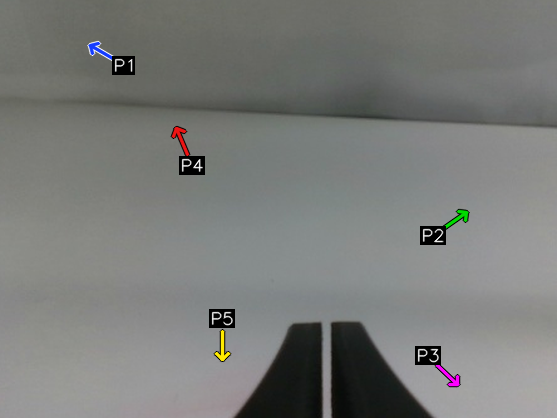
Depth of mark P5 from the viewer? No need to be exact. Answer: 14in
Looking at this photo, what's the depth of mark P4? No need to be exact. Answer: 20in
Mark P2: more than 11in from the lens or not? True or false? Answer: true
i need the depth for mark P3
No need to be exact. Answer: 13in
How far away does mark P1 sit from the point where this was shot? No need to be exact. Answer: 19in
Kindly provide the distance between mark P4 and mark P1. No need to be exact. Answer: 4in
